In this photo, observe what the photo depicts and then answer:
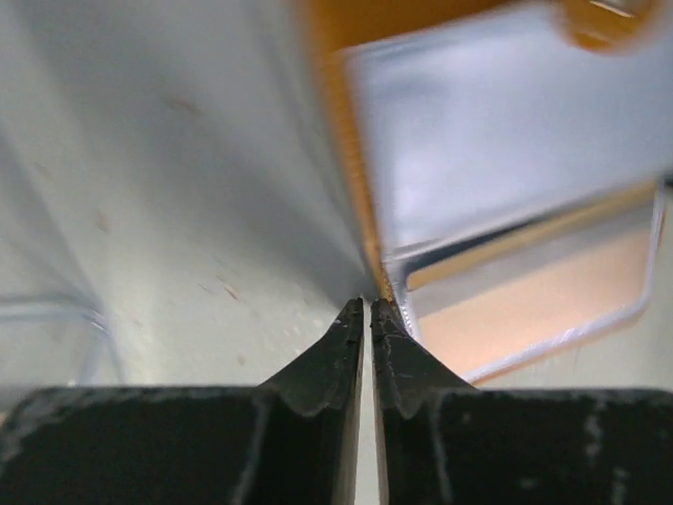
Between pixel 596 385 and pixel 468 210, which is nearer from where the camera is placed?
pixel 468 210

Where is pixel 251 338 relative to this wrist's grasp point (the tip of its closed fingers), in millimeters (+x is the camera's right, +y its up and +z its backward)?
(-37, -9, -2)

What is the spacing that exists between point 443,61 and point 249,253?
0.241 ft

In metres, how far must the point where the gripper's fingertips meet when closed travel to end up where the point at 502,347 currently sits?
0.066

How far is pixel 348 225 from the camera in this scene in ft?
0.437

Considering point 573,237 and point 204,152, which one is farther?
point 573,237

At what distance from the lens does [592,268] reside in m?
0.162

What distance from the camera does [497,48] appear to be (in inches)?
4.41

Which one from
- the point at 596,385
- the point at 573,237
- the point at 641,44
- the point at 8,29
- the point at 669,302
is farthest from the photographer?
the point at 596,385

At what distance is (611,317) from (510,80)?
0.389 ft

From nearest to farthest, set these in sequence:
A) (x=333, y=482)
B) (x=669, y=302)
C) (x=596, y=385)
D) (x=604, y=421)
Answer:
(x=604, y=421)
(x=333, y=482)
(x=669, y=302)
(x=596, y=385)

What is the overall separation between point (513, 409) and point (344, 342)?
73mm

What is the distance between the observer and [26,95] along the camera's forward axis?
0.101 metres

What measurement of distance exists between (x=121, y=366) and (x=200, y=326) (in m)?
0.028

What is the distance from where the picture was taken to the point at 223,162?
0.382ft

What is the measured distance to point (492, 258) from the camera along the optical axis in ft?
0.494

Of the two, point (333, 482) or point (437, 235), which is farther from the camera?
point (437, 235)

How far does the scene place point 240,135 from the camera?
0.114 metres

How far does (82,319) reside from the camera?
0.135 meters

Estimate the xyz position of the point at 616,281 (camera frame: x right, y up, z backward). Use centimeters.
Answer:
(11.0, -1.1, -16.9)

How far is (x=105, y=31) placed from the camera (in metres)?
0.097

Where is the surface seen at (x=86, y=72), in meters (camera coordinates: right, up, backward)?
(-0.053, 0.039, -0.101)

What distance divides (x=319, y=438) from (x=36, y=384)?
0.438 ft

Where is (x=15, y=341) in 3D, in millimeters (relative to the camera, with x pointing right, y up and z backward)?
(-91, -25, -134)

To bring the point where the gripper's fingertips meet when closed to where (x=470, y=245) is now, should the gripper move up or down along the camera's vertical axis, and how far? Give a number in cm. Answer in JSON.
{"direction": "up", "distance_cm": 2.2}

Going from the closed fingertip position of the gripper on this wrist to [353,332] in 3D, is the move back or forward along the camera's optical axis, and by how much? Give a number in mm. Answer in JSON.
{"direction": "back", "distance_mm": 36}
